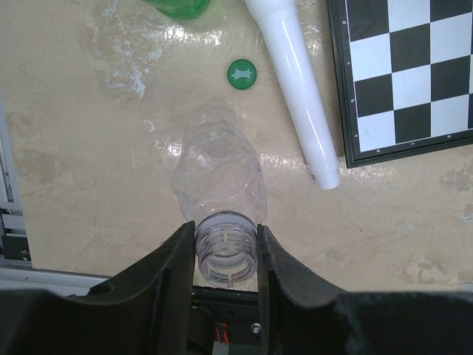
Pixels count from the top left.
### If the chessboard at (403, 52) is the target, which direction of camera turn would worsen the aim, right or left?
Left.

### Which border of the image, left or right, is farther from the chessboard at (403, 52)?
Left.

